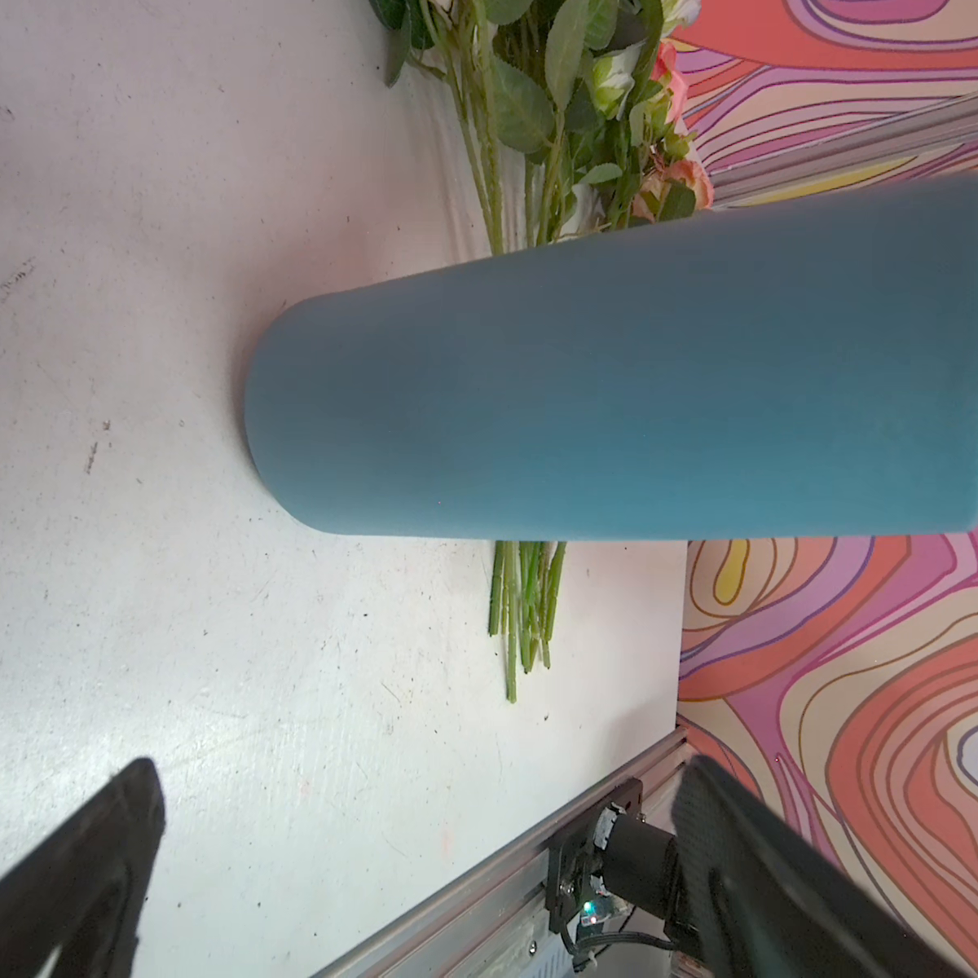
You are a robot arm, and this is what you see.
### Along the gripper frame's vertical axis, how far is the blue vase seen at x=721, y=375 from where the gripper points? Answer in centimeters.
5 centimeters up.

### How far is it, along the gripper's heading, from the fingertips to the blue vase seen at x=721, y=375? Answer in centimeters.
5 centimeters.

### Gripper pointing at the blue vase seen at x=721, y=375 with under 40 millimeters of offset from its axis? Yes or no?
No.

